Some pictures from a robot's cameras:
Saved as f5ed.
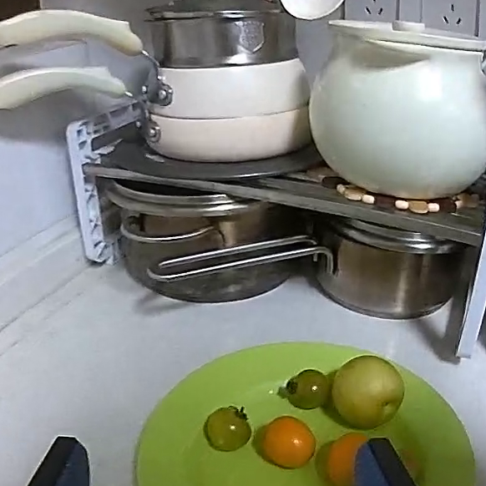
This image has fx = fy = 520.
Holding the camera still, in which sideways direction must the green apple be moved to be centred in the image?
left
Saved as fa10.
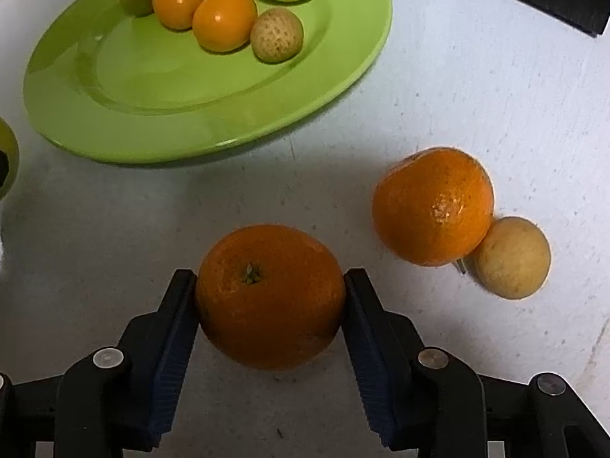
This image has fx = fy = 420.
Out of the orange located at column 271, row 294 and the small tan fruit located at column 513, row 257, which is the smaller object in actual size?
the small tan fruit
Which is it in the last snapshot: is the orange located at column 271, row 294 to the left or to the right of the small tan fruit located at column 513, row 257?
left
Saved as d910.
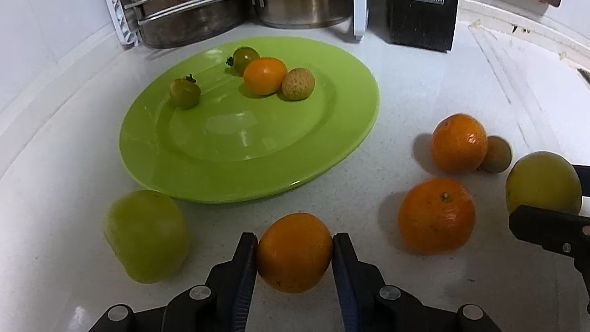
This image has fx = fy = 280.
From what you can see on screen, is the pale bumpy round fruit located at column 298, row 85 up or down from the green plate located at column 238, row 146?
up
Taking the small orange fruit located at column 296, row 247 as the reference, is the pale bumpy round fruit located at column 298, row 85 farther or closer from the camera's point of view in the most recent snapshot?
farther
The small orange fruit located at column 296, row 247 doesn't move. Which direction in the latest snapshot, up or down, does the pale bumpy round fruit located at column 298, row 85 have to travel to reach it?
down
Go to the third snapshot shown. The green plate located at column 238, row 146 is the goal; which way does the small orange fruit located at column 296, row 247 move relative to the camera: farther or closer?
farther
